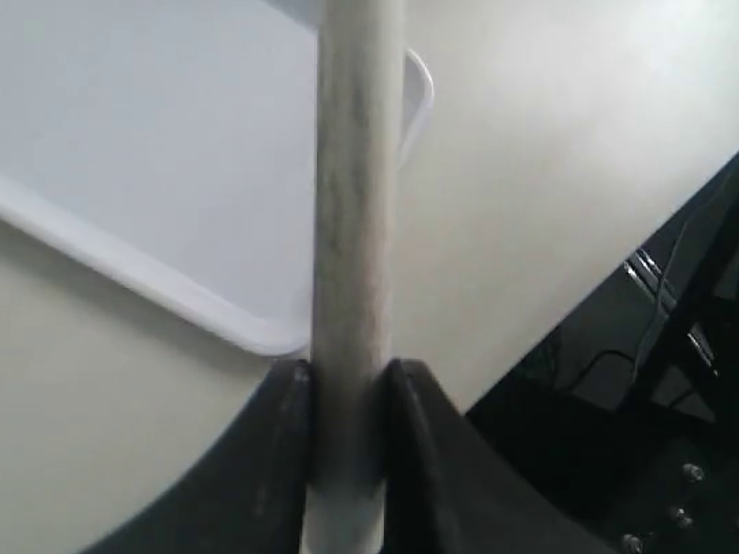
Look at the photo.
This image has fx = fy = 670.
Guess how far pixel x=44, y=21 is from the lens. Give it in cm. 32.7
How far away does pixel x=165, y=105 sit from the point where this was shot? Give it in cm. 33.7
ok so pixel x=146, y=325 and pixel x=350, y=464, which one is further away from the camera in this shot pixel x=146, y=325
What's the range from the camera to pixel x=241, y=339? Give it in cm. 32.0
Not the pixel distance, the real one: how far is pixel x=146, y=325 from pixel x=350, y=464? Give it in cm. 22.6
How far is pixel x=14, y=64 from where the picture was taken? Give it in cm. 31.8
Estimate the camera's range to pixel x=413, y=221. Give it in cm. 36.6
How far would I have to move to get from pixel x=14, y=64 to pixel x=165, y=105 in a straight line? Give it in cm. 7.3
